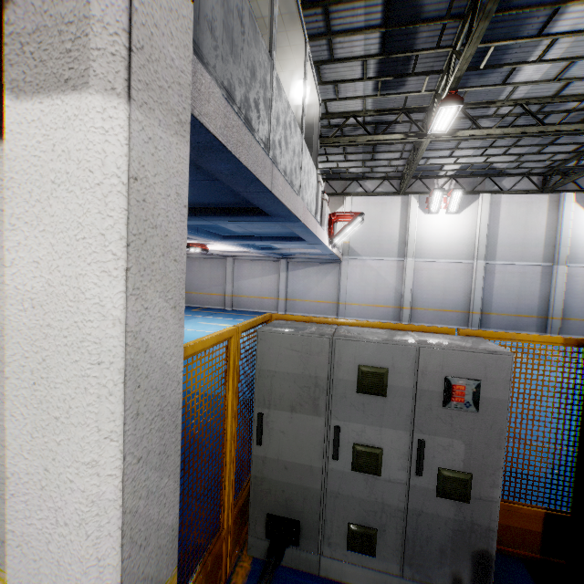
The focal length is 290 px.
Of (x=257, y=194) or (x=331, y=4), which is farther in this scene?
(x=331, y=4)

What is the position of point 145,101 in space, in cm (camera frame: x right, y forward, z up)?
(-59, 117, 76)

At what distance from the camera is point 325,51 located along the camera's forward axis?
841 cm

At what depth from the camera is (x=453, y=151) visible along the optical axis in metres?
14.2

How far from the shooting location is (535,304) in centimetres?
1678

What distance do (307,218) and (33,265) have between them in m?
5.74

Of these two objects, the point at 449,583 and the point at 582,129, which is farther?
the point at 582,129

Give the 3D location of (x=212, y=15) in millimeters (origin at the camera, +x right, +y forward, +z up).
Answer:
(-623, 2277, 2160)

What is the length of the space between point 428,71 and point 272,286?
1432cm

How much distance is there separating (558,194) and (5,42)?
22.5 metres

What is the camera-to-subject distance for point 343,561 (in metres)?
2.60

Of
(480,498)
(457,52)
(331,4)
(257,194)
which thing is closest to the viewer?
(480,498)

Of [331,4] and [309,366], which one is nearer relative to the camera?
[309,366]

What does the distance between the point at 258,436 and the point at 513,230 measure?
1993cm

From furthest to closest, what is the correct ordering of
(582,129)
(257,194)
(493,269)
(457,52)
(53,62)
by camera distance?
(493,269)
(582,129)
(457,52)
(257,194)
(53,62)

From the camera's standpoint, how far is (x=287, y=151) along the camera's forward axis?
4.66 meters

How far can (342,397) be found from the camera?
99.0 inches

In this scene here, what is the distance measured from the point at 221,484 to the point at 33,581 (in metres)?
1.37

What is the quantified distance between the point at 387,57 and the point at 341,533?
35.7 feet

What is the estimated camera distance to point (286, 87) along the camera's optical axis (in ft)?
22.5

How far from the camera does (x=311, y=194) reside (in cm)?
695

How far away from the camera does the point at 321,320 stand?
328cm

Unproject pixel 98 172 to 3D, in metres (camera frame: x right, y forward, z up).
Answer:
(-0.70, 1.06, 0.43)
